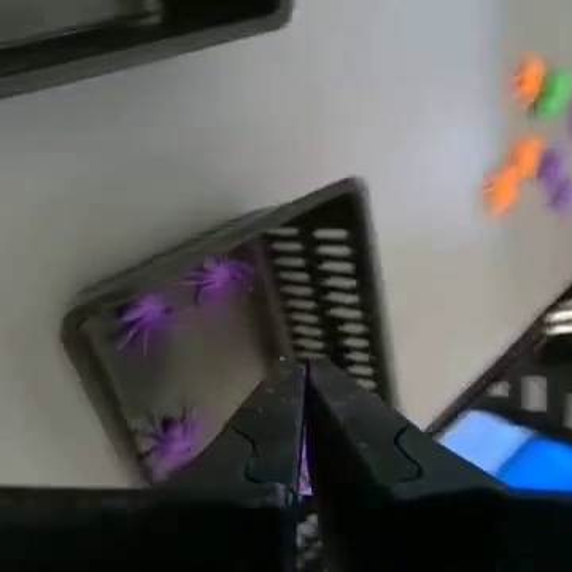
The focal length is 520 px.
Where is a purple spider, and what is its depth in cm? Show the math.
Pixel: (145, 315)
Opposite edges: (122, 322), (167, 324)
Span in pixels = sqrt((167 - 122)^2 + (324 - 322)^2) = 45 px
True span: about 1.8 cm
Distance from the camera = focal length * true span / span in pixels = 520 * 1.8 / 45 = 20.8 cm
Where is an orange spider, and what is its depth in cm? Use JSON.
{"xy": [531, 72], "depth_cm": 31.5}
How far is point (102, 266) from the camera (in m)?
0.19
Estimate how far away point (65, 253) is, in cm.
18.1
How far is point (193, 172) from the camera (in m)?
0.20
